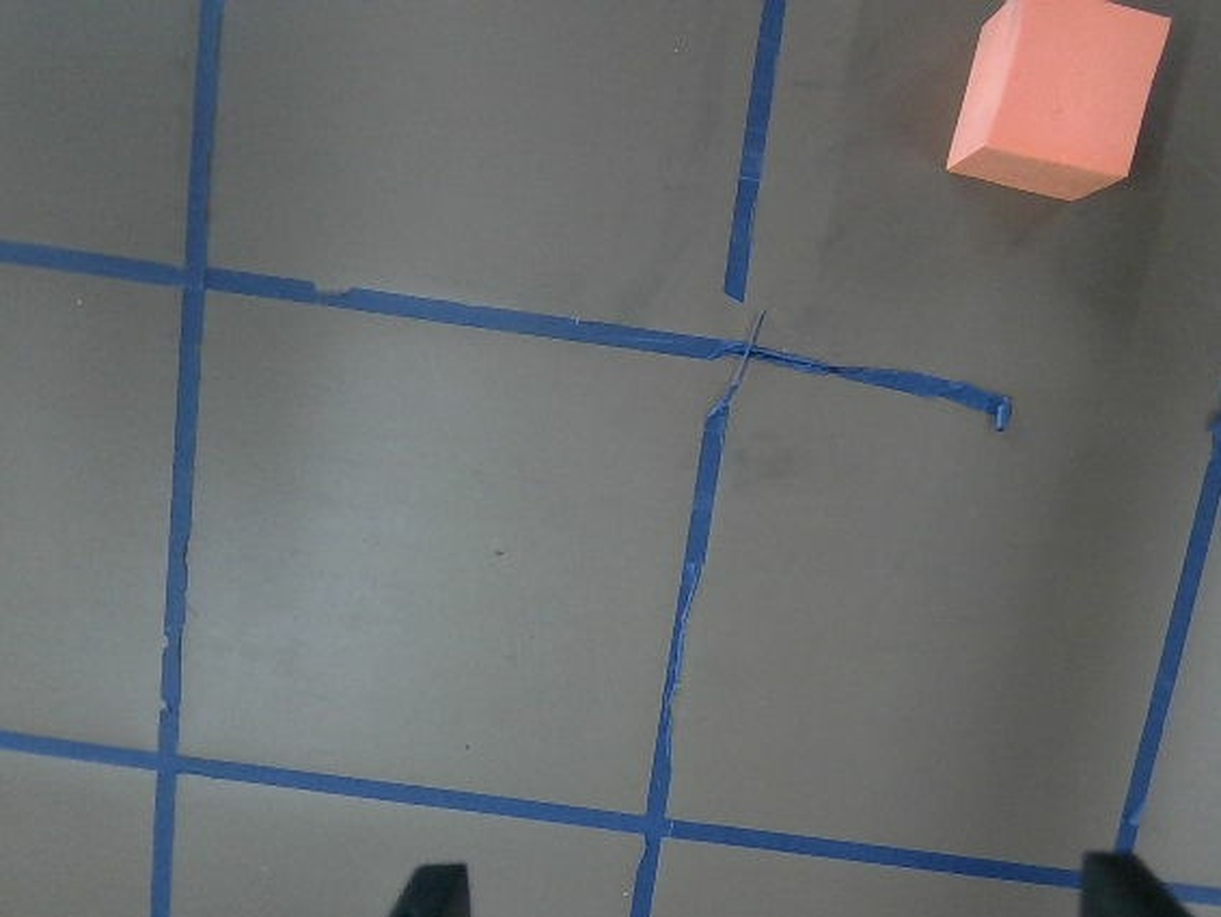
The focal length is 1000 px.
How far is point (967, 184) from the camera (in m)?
0.449
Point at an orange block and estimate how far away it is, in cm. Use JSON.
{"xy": [1062, 74], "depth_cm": 38.5}
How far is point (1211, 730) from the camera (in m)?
0.497
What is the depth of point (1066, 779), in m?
0.502
